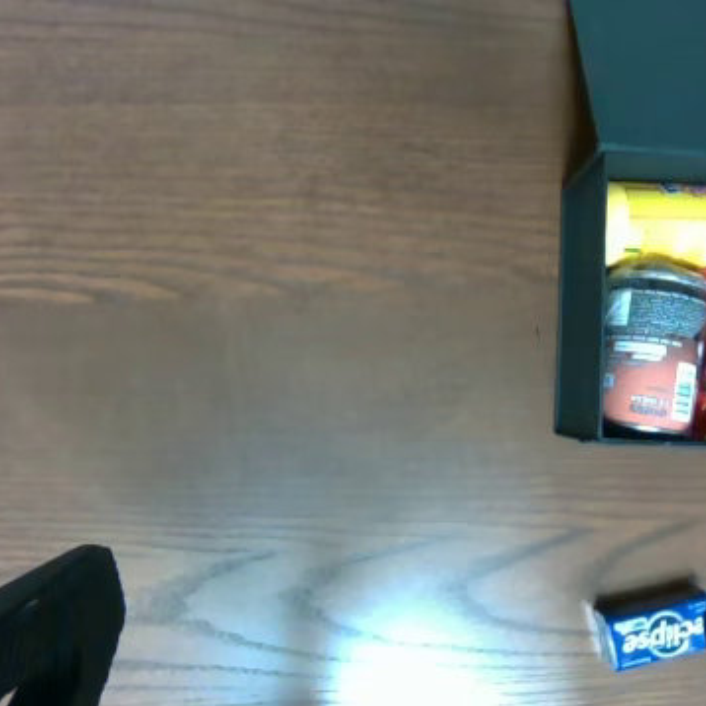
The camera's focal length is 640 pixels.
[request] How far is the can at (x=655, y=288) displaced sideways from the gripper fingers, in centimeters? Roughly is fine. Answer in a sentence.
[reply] Centering the tool tip on the can at (x=655, y=288) calls for a sideways translation of 16 cm to the right.
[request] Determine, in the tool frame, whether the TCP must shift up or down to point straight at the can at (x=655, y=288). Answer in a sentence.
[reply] For pointing at the can at (x=655, y=288), the required vertical shift in the tool frame is down.
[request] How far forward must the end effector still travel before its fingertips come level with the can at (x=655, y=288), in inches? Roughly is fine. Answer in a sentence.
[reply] The axial distance from the jaws to the can at (x=655, y=288) is 12 in.
